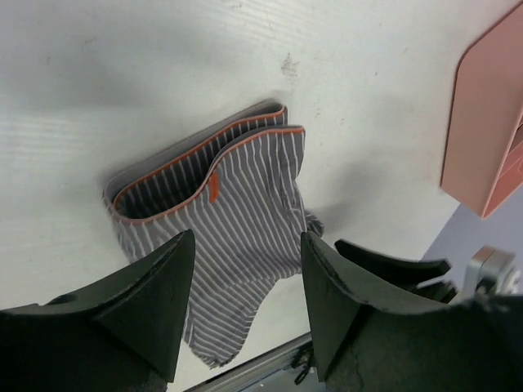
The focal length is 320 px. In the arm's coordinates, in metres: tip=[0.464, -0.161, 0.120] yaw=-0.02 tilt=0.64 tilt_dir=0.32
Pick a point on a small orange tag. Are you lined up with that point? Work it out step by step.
Small orange tag: at (215, 179)
Going straight down, the gripper lands at: (167, 146)
Gap right in the image ≈ 0.020 m
Gap up in the image ≈ -0.020 m
Image right, in the arm's axes = (cos(yaw), sin(yaw)) = (cos(-0.02), sin(-0.02)) = (1.000, -0.020)
Image up, in the arm's axes = (-sin(yaw), cos(yaw)) = (0.020, 1.000)
Move = gap right × image right + gap up × image up = 0.020 × (1.000, -0.020) + (-0.020) × (0.020, 1.000) = (0.020, -0.020) m
Goal = tip + move = (0.464, -0.161) + (0.020, -0.020) = (0.484, -0.181) m
Length of the move = √(0.020² + (-0.020)²) = 0.028 m
Lined up (within 0.02 m)? 0.028 ≥ 0.02, so no
